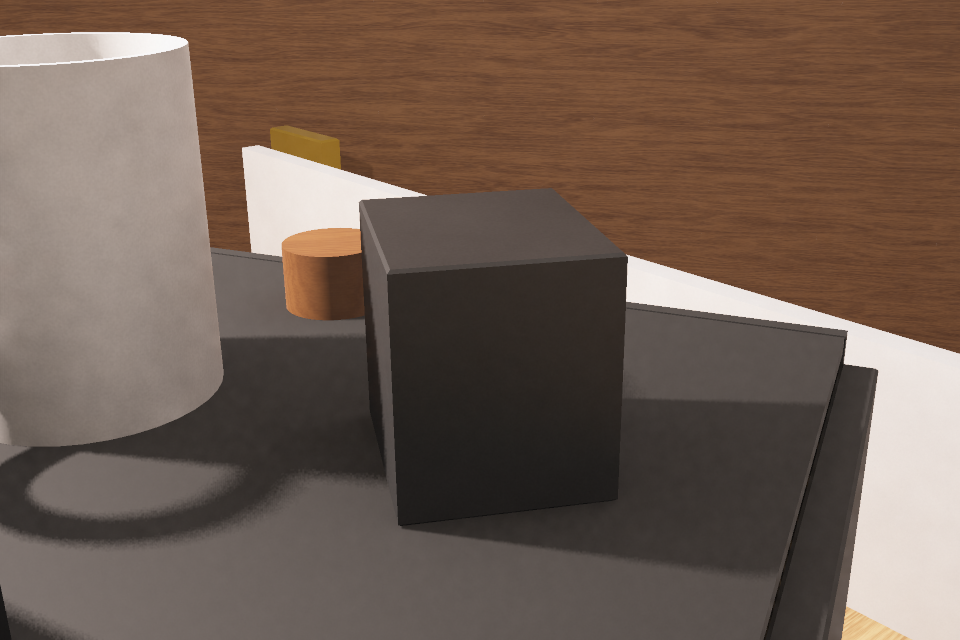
<question>Depth ordering question: the cylinder at (324, 274) in front of the box at (492, 352) relative to the camera? Return a boolean.</question>
<answer>false</answer>
<question>does the spot at pixel (595, 217) sit closer to the lens than the spot at pixel (455, 532) does
Return a boolean.</question>
<answer>false</answer>
<question>Find the distance between the spot at pixel (924, 186) and the camera. A rough figure will do.</question>
<answer>about 221 centimetres</answer>
<question>Of the spot at pixel (11, 63) and the spot at pixel (753, 306), which is a longer way from the camera?</question>
<answer>the spot at pixel (753, 306)</answer>
<question>In this picture, how far from the camera is the spot at pixel (4, 295)? A rough figure will do.</question>
<answer>about 27 centimetres</answer>
<question>How far away from the viewer does the spot at pixel (218, 245) sit? A rough figure will do.</question>
<answer>about 260 centimetres</answer>
<question>what's the real distance the cylinder at (324, 274) to the box at (492, 352)
A rough figure will do.</question>
<answer>about 14 centimetres</answer>
<question>How far do you reckon the spot at pixel (11, 63) is from the spot at pixel (924, 186)? A rough figure will do.</question>
<answer>about 218 centimetres</answer>
